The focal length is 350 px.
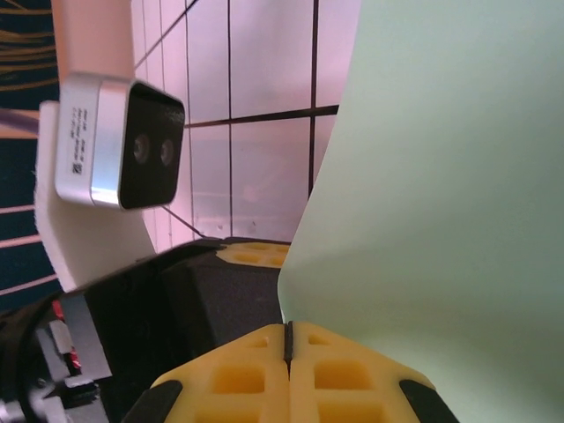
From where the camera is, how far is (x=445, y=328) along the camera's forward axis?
0.352 ft

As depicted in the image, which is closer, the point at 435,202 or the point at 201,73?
the point at 435,202

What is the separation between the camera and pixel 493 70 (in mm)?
91

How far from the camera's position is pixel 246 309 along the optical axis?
0.350 ft

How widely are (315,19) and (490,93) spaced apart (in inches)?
3.60

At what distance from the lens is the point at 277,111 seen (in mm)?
190

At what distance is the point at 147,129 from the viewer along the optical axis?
4.77 inches

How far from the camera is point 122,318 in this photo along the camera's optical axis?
10.0 centimetres

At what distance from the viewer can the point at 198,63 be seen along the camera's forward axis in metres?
0.293

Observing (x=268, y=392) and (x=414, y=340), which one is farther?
(x=414, y=340)

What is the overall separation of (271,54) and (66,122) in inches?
4.59

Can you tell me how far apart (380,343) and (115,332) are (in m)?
0.082

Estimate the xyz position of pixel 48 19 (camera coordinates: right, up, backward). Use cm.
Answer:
(-36.2, 30.4, -53.7)

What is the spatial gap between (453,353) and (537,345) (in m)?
0.024

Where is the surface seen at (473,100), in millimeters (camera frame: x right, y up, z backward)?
(54, 32, -97)

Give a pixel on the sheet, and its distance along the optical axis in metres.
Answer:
(441, 176), 0.106 metres

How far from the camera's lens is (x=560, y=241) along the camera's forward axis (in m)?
0.082

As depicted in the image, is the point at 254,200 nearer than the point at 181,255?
No
